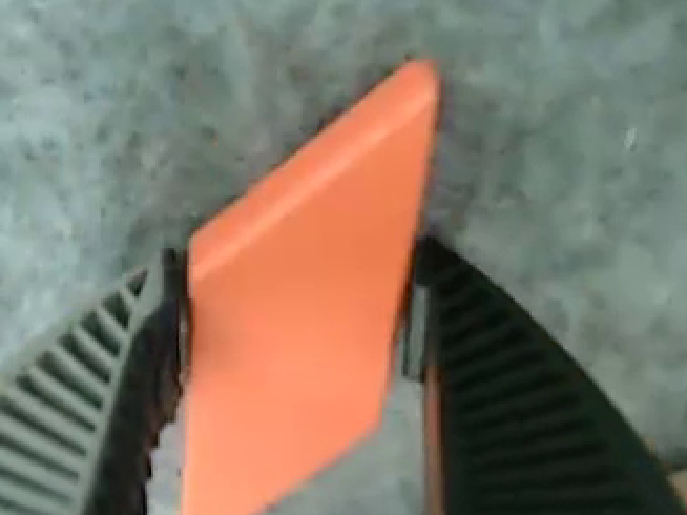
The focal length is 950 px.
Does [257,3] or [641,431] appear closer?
[257,3]

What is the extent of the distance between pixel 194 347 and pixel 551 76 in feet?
0.172

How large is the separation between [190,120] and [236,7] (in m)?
0.014

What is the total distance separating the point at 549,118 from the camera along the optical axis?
0.109 m

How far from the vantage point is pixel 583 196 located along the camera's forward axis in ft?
0.379

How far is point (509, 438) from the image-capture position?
3.77 inches

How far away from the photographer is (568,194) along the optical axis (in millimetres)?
115

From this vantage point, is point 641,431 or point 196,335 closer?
point 196,335

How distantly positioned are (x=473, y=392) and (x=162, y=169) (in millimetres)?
42

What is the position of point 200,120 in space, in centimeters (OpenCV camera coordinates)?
(-1.6, -1.5, 10.4)

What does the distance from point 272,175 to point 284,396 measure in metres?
0.030

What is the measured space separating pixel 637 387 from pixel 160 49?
0.256 feet

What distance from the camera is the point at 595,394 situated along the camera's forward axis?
10.1 cm

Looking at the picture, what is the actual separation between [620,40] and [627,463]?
45mm

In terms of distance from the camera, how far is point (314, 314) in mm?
114

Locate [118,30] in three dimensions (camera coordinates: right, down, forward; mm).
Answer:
(-24, -24, 98)

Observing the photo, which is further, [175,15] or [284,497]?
[284,497]

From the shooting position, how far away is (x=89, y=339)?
4.11 inches

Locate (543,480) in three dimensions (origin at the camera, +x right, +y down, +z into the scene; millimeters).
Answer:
(18, 20, 91)

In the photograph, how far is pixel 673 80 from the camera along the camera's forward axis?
109mm

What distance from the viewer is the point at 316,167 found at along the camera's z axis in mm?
104
